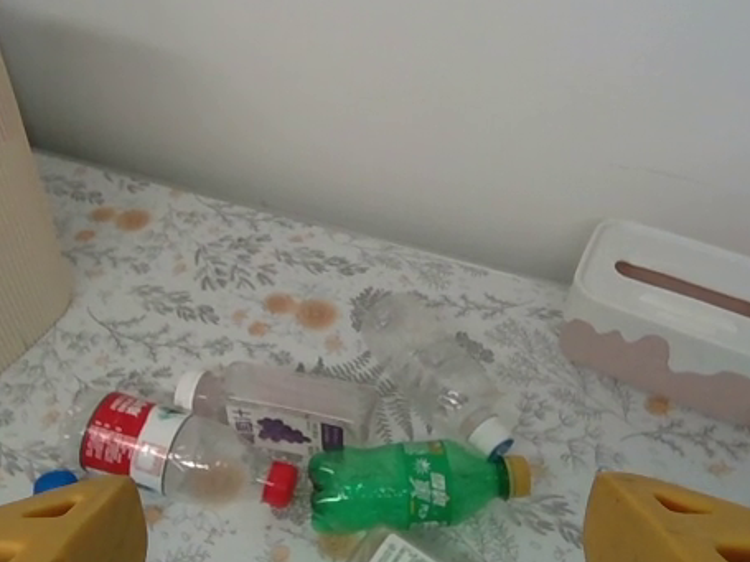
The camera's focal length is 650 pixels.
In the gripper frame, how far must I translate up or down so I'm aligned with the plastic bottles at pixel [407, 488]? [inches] 10.2 in down
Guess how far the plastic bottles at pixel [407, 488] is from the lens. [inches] 17.6 in
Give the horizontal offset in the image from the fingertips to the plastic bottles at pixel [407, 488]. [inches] 1.2 in to the right
